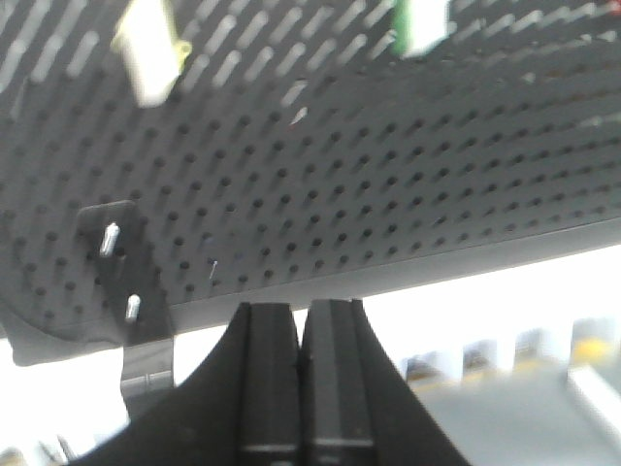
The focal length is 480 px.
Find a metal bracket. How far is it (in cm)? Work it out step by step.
Location: (111, 227)
Edge pixels: (111, 312), (165, 297)
Apparent size = sqrt((165 - 111)^2 + (312 - 297)^2) = 56 px
Actual size ≈ 3.2 cm
Depth = focal length * actual size / apparent size = 480 * 3.2 / 56 = 27.4 cm
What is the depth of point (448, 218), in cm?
30.3
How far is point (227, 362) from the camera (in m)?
0.08
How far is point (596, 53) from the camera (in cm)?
27.9
